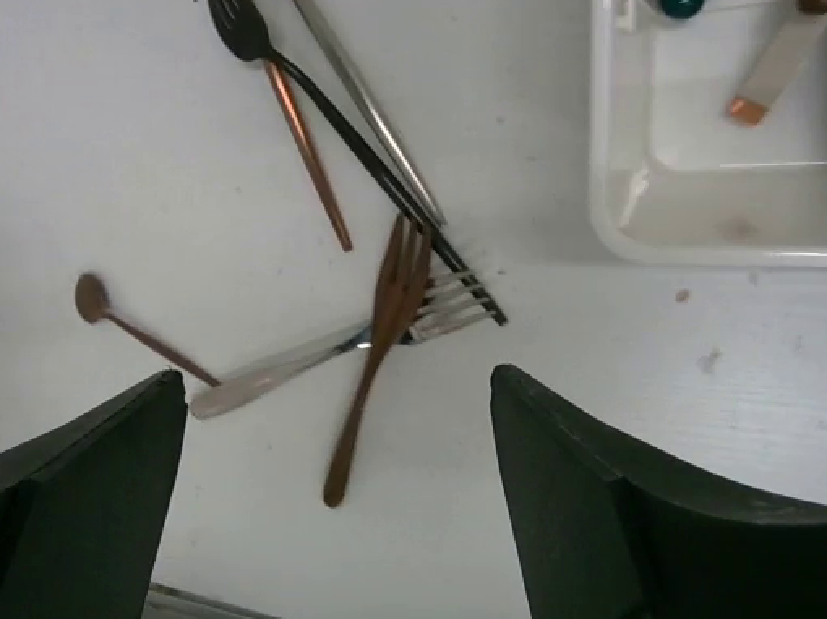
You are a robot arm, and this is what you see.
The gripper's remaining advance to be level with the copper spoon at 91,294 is 16 cm.
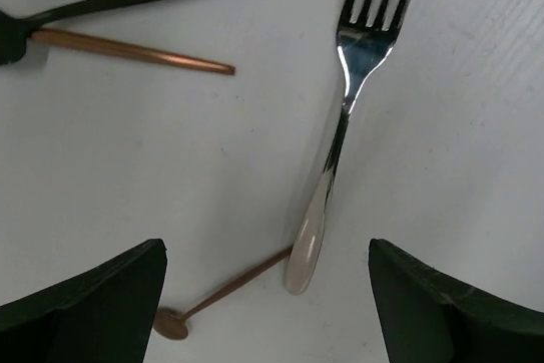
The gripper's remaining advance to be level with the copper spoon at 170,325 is 2 cm.
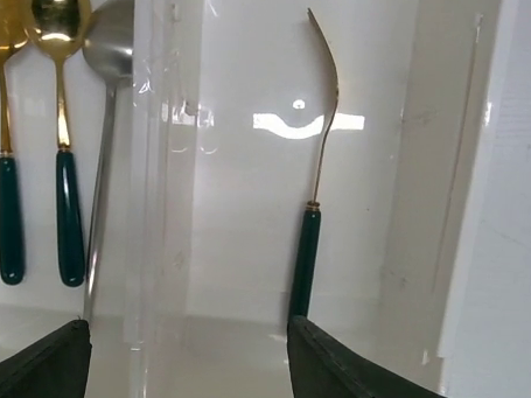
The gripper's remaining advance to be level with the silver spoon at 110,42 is 19 cm.
